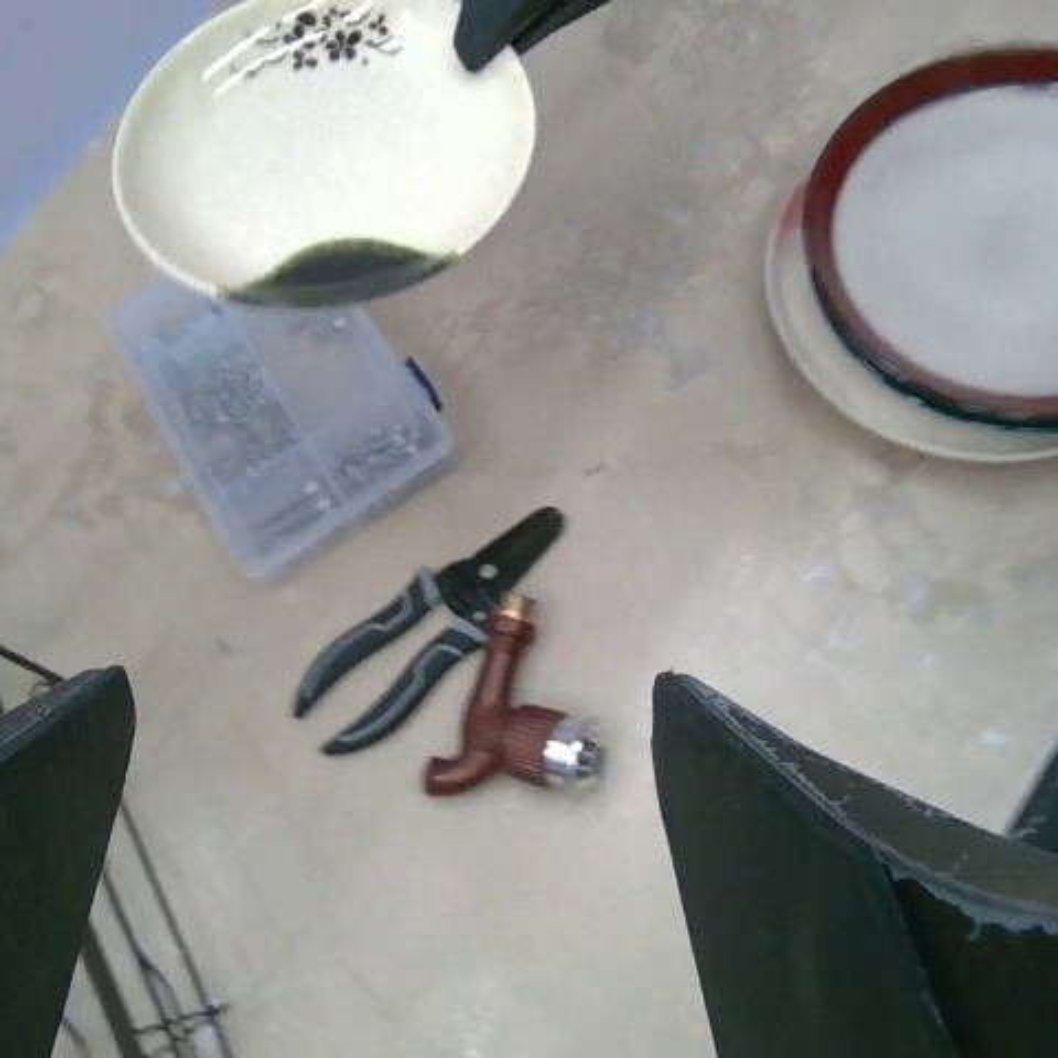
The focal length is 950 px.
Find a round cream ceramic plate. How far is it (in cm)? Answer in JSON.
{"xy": [322, 155], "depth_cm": 35.4}
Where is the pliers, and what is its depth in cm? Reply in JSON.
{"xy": [472, 583], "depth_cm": 50.9}
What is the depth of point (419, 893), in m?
0.471
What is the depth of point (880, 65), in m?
0.569
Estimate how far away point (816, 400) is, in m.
0.511
